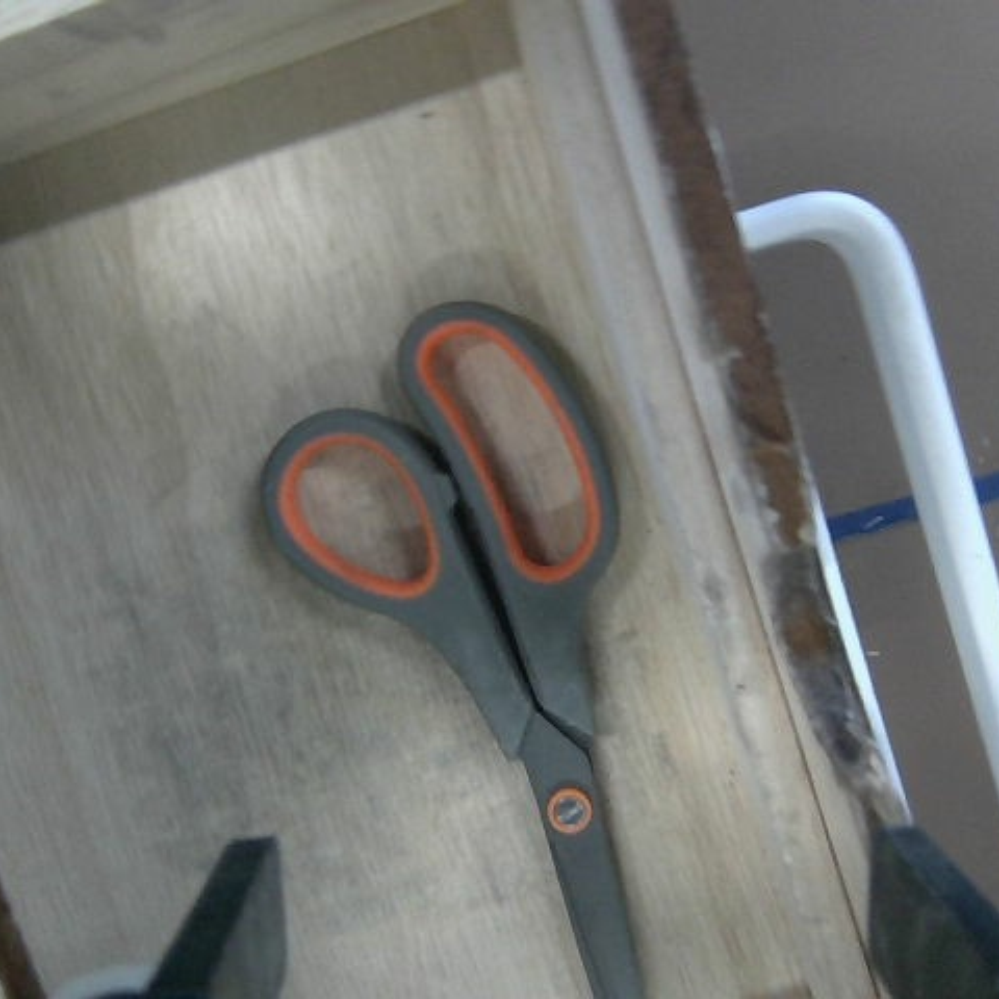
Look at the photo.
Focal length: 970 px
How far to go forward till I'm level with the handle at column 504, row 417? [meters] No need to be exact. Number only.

0.08

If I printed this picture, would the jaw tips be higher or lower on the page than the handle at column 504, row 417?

lower

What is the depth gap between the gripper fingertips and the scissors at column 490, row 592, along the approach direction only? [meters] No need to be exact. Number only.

0.07

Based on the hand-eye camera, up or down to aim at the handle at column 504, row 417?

up

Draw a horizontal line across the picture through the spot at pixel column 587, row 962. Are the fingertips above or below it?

above

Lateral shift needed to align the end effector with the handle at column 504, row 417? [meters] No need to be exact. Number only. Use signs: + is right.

-0.01

